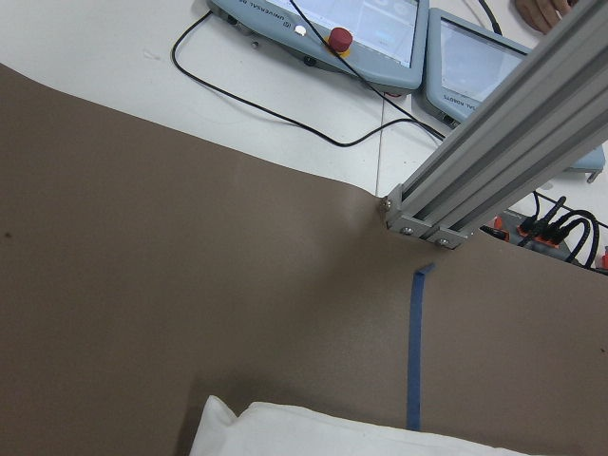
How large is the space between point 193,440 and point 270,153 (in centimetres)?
32.0

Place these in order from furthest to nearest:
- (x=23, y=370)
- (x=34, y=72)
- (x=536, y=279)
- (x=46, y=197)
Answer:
(x=34, y=72), (x=536, y=279), (x=46, y=197), (x=23, y=370)

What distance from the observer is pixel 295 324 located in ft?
0.977

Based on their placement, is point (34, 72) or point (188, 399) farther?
point (34, 72)

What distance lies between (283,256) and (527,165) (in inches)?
6.73

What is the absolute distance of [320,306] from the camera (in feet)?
1.017

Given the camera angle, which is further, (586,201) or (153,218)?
(586,201)

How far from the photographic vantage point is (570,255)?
48.8 cm

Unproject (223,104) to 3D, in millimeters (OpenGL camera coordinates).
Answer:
(-92, 143, -505)

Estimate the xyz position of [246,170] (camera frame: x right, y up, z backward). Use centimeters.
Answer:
(-4.5, 4.6, -34.1)

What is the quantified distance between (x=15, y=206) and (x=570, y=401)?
0.422m

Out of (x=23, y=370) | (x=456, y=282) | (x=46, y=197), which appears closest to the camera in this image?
(x=23, y=370)

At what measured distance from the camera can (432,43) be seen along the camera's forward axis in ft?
2.139

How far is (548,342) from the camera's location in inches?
14.38

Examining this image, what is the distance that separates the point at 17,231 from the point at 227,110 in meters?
0.287

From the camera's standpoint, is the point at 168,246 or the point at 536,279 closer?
the point at 168,246

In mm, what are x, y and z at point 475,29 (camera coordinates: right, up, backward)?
(274, 322, -707)

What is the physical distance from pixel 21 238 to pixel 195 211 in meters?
0.106

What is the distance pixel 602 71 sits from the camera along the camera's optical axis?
21.6 cm

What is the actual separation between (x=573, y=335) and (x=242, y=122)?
15.32 inches

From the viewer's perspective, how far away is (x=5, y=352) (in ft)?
0.773

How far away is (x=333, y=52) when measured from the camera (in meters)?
0.561

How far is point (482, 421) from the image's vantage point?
0.313 meters
